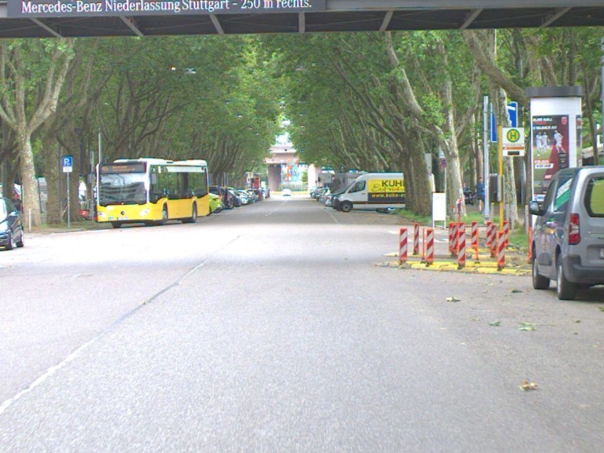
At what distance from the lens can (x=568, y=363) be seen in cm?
1832

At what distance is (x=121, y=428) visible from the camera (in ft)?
44.2

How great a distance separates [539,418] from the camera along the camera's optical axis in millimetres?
14007

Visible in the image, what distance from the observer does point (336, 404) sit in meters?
14.8

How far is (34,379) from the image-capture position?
1708 centimetres

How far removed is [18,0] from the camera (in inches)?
1587

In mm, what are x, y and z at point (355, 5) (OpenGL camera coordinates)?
(1021, 4173, -39834)

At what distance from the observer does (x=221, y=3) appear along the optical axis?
3976 centimetres

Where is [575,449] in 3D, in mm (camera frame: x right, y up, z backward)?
(1605, -1300, -12354)

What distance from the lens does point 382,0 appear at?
3981cm

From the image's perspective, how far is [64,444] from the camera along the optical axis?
1260cm

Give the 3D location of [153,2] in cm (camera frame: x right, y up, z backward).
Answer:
(-280, 420, -3975)
